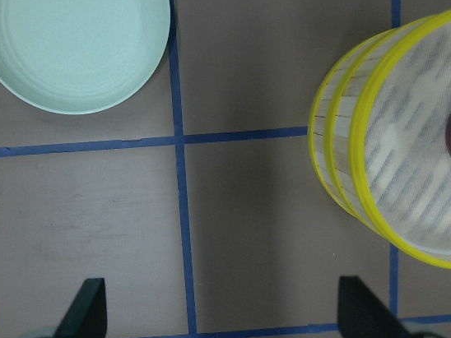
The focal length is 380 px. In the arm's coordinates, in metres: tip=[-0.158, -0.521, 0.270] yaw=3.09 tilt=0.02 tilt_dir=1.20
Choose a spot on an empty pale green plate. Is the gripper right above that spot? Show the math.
Empty pale green plate: at (73, 29)
Where the gripper would land: (202, 170)
Offset right in the image ≈ -0.136 m
Offset up in the image ≈ 0.156 m
Image right, in the arm's axes = (cos(yaw), sin(yaw)) = (cos(3.09), sin(3.09)) = (-0.999, 0.052)
Image up, in the arm's axes = (-sin(yaw), cos(yaw)) = (-0.052, -0.999)
Move = offset right × image right + offset up × image up = -0.136 × (-0.999, 0.052) + 0.156 × (-0.052, -0.999) = (0.128, -0.163) m
Target = tip + move = (-0.158, -0.521) + (0.128, -0.163) = (-0.030, -0.684) m
Distance to move = √(0.128² + (-0.163)²) = 0.207 m
Lined up (within 0.02 m)? 0.207 ≥ 0.02, so no
